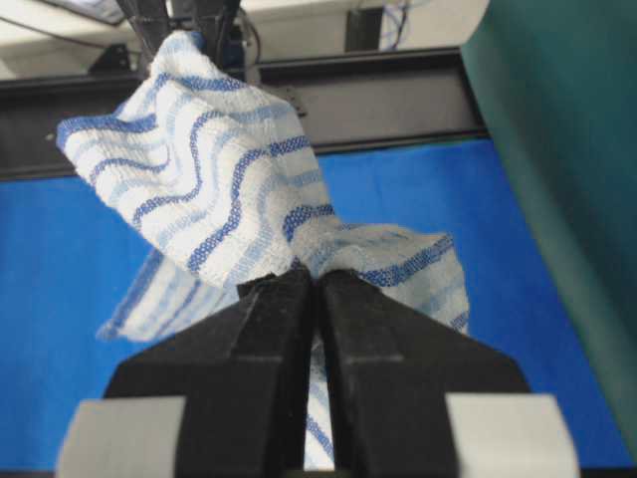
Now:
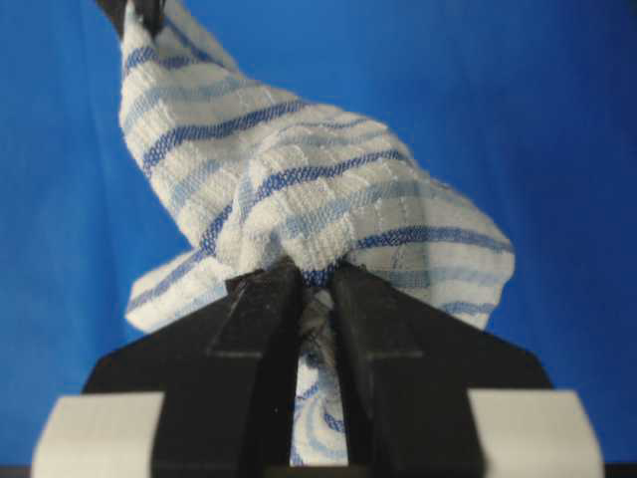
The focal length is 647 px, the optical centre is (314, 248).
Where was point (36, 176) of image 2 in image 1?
[72, 372]
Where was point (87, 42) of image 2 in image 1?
[120, 271]
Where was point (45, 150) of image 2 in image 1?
[81, 352]
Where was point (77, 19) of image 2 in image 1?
[114, 253]
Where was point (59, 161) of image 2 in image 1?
[91, 361]
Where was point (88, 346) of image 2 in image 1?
out of view
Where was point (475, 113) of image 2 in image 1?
hidden
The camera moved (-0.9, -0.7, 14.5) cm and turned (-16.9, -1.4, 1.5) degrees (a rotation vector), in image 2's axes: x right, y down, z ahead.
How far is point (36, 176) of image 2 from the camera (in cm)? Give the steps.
Match in image 1: (72, 372)
Lens distortion: small
Without the rotation = (72, 372) rotated by (16.9, 1.4, -1.5) degrees = (94, 185)
Parallax in x = 94 − 36 = 58 px
Pixels from centre = 94 − 314 = -220 px
Depth = (focal length × move right − pixels from centre × move ahead) ÷ parallax = (647 × (-0.9) − (-220) × 14.5) ÷ 58 = (-582.3 − (-3190)) ÷ 58 = 2607.7 ÷ 58 = 45.0 cm
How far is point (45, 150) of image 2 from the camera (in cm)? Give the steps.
Match in image 1: (81, 352)
Lens distortion: small
Without the rotation = (81, 352) rotated by (16.9, 1.4, -1.5) degrees = (100, 165)
Parallax in x = 100 − 45 = 55 px
Pixels from centre = 100 − 314 = -214 px
Depth = (focal length × move right − pixels from centre × move ahead) ÷ parallax = (647 × (-0.9) − (-214) × 14.5) ÷ 55 = (-582.3 − (-3103)) ÷ 55 = 2520.7 ÷ 55 = 45.8 cm
